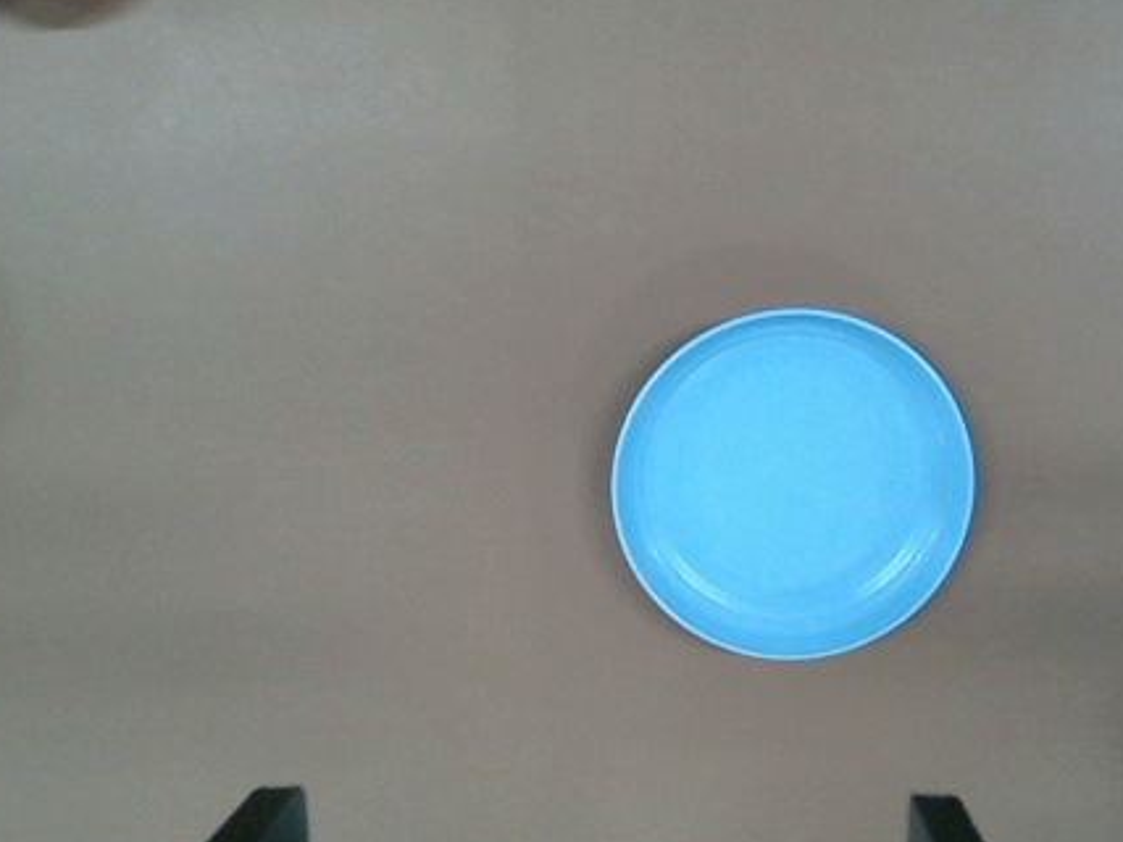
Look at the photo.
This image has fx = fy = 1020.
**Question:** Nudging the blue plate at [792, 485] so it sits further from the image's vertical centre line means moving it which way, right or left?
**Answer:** right

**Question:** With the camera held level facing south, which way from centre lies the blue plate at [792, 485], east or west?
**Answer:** west

